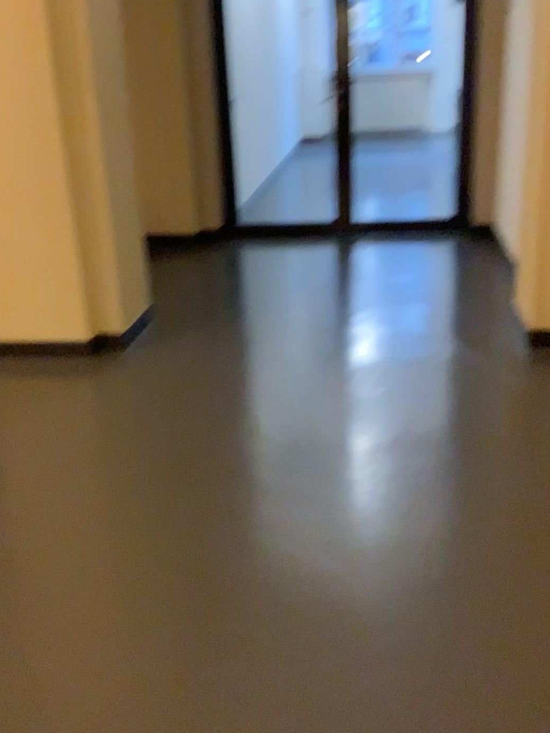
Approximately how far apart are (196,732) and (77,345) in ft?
8.79

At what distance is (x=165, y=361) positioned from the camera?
400 centimetres

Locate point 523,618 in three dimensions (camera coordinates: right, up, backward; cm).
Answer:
(64, -64, -217)

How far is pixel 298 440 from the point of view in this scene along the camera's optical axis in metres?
3.17

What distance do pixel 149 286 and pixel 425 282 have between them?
1.56 m

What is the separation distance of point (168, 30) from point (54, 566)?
109 inches

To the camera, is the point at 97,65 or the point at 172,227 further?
the point at 172,227

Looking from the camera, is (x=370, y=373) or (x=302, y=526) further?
(x=370, y=373)

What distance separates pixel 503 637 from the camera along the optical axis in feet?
6.90

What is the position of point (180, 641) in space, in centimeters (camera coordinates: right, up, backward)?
(-24, -69, -213)

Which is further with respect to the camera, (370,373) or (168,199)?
(168,199)

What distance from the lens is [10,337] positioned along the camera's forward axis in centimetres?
428

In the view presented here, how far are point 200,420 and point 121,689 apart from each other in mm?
1510

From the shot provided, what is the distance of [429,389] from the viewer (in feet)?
11.5

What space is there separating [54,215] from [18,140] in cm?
38

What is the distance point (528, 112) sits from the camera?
3.77 meters

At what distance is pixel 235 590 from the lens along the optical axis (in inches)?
90.2

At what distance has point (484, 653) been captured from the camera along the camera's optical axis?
2054 mm

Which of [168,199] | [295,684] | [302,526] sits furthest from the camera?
[168,199]

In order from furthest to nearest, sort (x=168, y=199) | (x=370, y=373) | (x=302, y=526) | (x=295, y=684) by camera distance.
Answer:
(x=168, y=199)
(x=370, y=373)
(x=302, y=526)
(x=295, y=684)

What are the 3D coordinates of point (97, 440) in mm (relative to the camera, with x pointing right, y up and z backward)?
(-694, -289, -3306)

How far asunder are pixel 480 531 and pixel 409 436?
2.22 feet

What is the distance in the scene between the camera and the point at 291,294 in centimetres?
459
